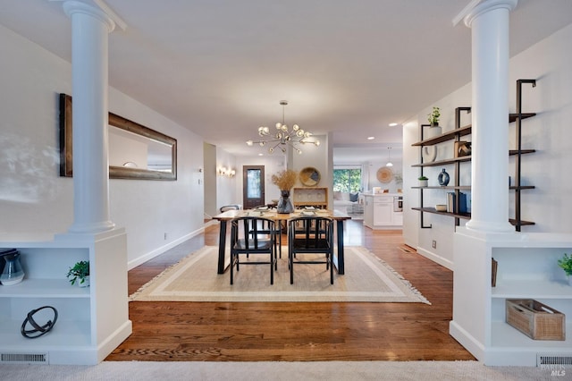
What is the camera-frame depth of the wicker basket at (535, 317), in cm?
164.2
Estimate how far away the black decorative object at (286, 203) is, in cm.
346.1
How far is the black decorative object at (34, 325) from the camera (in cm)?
171.0
